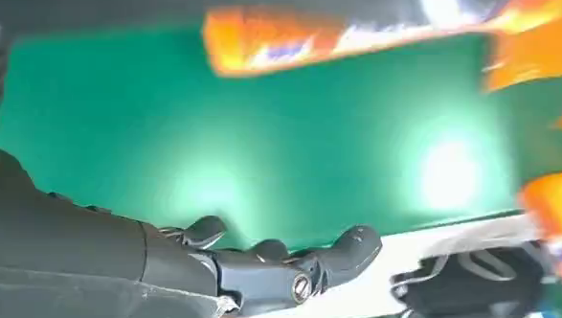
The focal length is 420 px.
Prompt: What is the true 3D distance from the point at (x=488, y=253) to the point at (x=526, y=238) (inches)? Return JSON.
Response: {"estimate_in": 3.0}

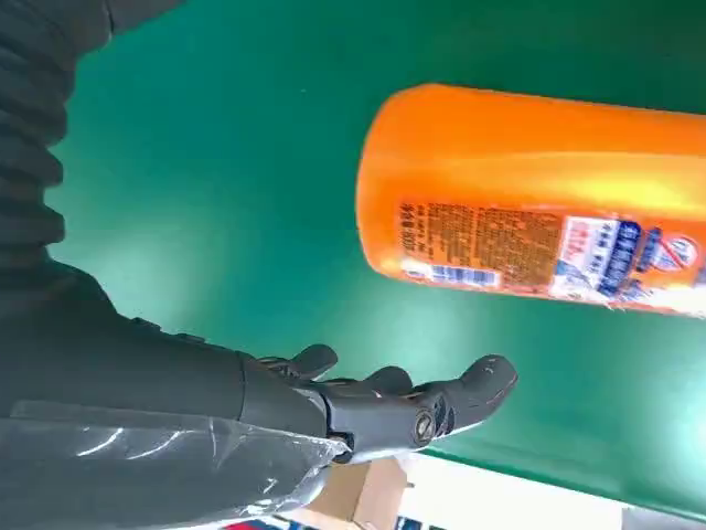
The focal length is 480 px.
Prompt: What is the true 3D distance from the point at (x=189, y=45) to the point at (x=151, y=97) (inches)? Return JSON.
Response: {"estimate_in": 2.1}

